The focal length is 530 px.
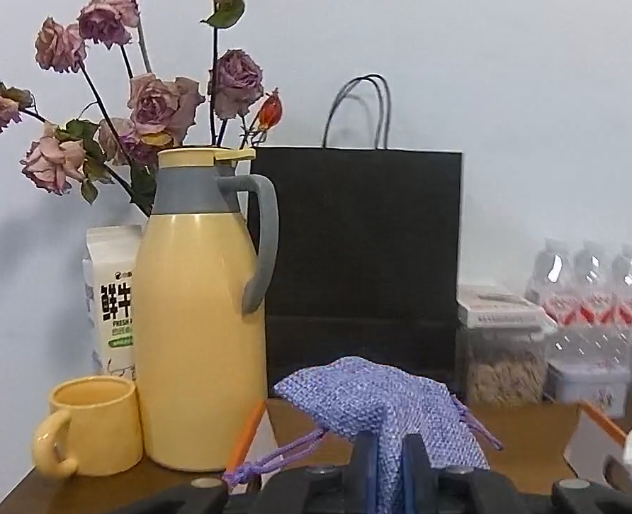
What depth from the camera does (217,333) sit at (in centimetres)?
48.6

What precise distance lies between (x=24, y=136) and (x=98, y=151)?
0.248m

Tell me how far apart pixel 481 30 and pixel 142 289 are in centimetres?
57.2

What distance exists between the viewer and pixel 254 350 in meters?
0.513

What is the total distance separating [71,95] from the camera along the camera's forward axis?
28.73 inches

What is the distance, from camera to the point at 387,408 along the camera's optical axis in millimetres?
160

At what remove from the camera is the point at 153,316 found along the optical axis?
19.08 inches

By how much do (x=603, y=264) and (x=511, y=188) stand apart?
0.180m

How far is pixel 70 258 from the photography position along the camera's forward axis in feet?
2.467

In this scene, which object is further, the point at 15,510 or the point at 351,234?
the point at 351,234

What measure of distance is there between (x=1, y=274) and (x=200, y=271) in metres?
0.501

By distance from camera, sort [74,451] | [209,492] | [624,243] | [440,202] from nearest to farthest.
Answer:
[209,492] → [74,451] → [440,202] → [624,243]

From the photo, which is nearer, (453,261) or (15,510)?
(15,510)

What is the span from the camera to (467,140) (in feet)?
2.326

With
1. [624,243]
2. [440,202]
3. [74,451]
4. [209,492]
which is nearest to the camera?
[209,492]

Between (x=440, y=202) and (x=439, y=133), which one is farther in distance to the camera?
(x=439, y=133)

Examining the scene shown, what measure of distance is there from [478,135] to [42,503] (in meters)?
0.694

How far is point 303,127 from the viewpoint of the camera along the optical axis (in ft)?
2.356

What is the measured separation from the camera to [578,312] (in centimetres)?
67.1

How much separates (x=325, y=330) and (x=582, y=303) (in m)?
0.362

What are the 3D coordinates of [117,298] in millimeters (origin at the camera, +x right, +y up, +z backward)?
(-225, -42, -568)

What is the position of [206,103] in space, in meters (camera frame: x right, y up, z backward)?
(-0.123, 0.169, -0.560)

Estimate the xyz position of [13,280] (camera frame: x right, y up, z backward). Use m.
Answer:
(-0.496, -0.024, -0.761)
